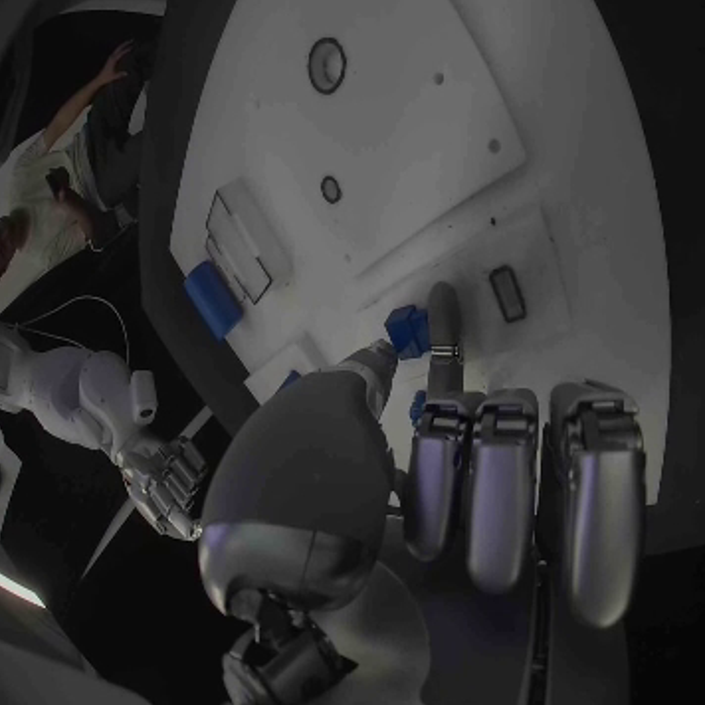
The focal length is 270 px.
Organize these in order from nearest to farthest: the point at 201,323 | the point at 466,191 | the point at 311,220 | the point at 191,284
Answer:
the point at 466,191 < the point at 311,220 < the point at 191,284 < the point at 201,323

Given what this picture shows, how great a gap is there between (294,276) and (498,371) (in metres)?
0.151

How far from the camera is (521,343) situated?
0.119 metres

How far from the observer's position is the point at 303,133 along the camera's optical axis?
127mm

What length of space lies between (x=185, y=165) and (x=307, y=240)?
0.518 ft

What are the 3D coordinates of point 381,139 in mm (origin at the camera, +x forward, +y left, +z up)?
(108, -10, 77)

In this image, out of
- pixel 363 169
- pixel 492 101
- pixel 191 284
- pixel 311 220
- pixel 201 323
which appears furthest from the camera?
pixel 201 323

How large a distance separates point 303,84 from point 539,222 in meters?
0.124

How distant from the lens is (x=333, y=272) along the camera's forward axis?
176 mm

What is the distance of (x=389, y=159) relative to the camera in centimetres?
11.1

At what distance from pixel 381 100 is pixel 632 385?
17.4cm

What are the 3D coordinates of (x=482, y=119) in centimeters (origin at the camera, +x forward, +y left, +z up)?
(8.2, -4.7, 7.3)

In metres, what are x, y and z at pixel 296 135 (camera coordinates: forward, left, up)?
(0.131, 0.034, 0.094)

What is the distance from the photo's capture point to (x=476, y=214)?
0.109m

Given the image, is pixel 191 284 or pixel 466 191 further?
pixel 191 284

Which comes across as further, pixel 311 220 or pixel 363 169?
pixel 311 220

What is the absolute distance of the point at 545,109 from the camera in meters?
0.071

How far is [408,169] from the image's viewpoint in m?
0.109

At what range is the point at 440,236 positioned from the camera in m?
0.125

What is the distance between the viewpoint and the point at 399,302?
5.90 inches

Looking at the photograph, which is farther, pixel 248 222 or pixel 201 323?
pixel 201 323

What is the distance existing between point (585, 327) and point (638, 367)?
3.9cm

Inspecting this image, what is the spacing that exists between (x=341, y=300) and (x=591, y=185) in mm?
154
